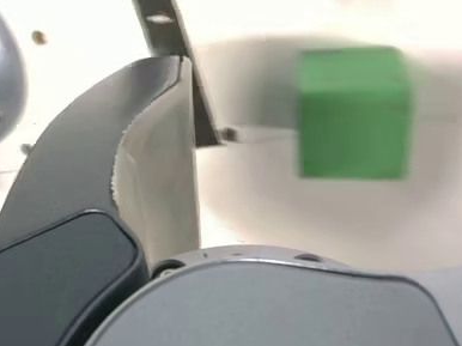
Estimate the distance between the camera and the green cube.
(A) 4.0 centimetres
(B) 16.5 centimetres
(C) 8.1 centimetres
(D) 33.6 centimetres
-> B
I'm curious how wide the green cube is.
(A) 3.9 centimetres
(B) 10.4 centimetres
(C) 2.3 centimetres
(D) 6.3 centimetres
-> A
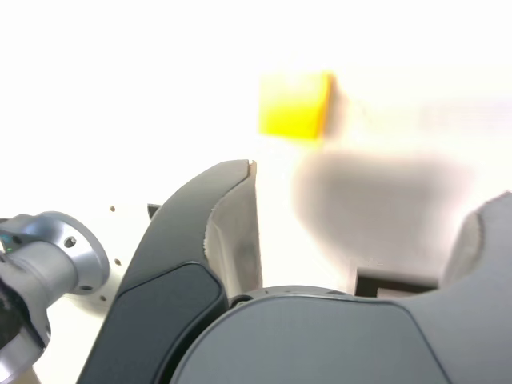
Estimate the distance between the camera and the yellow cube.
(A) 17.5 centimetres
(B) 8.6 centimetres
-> A
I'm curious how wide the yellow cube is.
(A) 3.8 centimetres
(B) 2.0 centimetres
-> A
